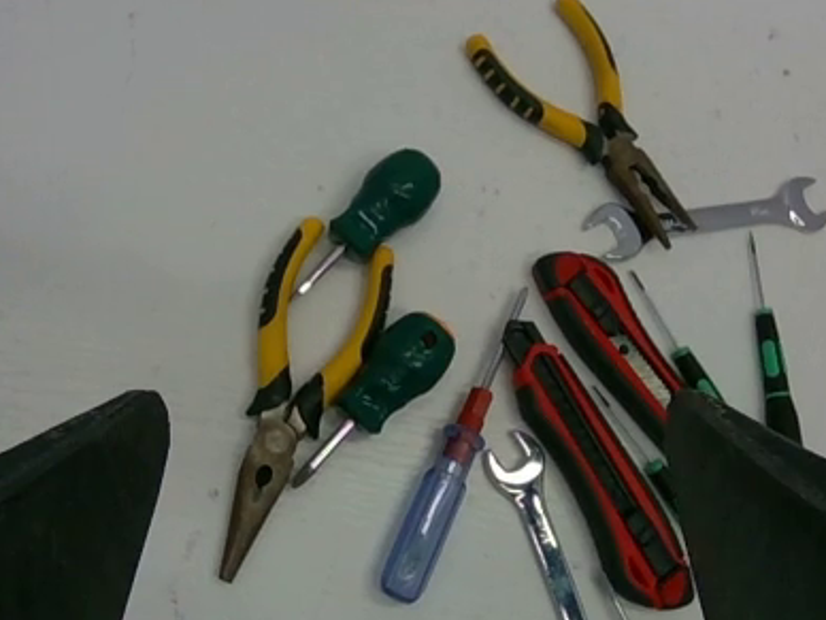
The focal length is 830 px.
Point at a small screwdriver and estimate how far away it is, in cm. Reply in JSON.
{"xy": [433, 508], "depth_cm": 36.9}
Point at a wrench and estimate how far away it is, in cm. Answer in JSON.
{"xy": [522, 484], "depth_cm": 39.5}
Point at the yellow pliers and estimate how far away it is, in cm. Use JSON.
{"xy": [607, 139], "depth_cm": 45.7}
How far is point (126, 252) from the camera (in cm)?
36.7
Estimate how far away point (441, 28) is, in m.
0.453
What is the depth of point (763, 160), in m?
0.503
